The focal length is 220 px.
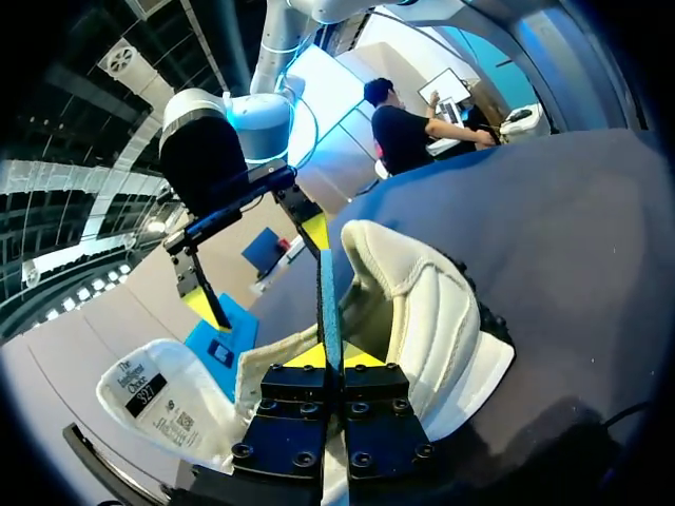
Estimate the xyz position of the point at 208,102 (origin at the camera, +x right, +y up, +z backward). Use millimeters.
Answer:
(-168, 205, -205)

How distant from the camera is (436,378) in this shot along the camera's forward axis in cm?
8.4

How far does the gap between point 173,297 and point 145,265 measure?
53.0cm

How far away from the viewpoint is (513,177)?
0.696 ft

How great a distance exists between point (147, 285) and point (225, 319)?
2.600 metres

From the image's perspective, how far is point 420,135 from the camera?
994 millimetres

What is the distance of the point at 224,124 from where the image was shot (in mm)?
128

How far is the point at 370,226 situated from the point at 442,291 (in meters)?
0.047

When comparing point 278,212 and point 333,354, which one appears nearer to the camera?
point 333,354

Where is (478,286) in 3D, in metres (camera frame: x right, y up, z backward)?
(0.124, -0.025, -0.166)

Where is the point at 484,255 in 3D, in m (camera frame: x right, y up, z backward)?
(0.144, 0.002, -0.182)

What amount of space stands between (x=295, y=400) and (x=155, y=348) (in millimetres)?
99

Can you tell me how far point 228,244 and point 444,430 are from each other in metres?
2.501

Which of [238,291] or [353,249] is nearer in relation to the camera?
[353,249]

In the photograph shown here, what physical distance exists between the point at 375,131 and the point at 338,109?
0.620 meters

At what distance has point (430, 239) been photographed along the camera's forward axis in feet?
0.918

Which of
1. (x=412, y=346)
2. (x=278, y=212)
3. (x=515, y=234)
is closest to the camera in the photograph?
(x=412, y=346)

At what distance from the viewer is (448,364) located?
0.285ft

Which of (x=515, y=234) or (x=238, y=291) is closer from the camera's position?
(x=515, y=234)

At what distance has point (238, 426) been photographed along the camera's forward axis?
0.096m

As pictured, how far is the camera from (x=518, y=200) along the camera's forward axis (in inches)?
7.21

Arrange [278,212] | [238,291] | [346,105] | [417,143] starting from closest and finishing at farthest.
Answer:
[417,143]
[346,105]
[278,212]
[238,291]

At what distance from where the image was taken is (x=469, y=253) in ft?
0.664
